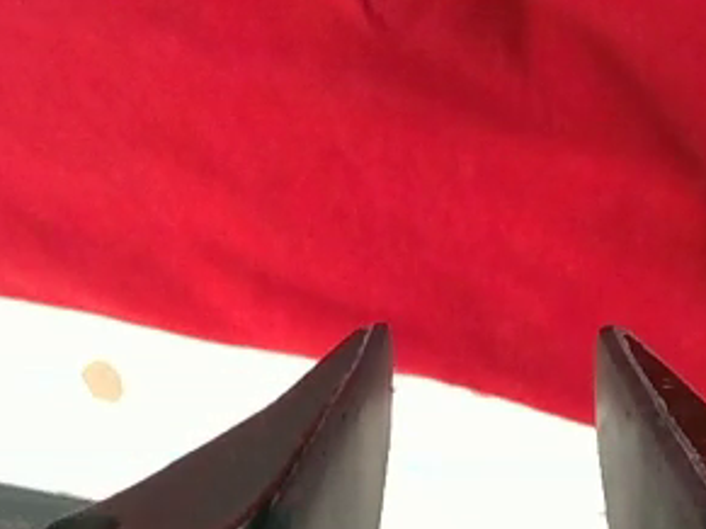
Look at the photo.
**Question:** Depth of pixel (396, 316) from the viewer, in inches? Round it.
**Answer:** That's 9 in.

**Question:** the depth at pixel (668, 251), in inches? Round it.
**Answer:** It's roughly 8 in from the lens.

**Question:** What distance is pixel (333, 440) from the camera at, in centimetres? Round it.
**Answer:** Estimated at 10 cm.

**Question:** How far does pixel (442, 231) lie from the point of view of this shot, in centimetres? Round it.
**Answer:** Looks like 21 cm.

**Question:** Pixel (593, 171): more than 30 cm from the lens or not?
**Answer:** No

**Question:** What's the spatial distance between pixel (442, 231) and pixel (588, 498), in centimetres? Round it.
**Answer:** About 9 cm, straight-line.

